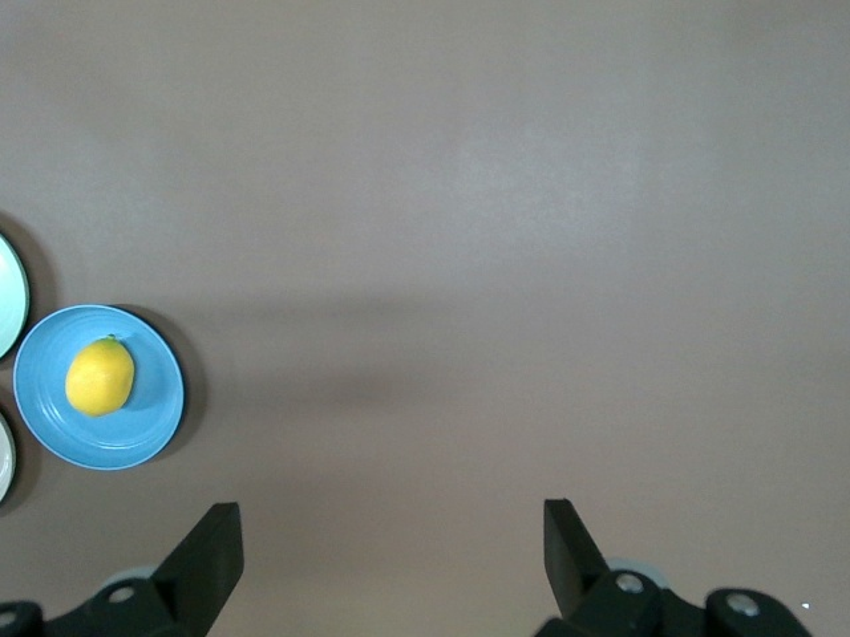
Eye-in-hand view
Prompt: Judging by the image, how wide do you think the blue plate at column 122, row 438 is (centimetres)? A rough figure will do.
Response: ~19 cm.

Prompt: depth from camera for the lemon at column 98, row 381
(in centimetres) A rough figure will do.
Response: ~55 cm.

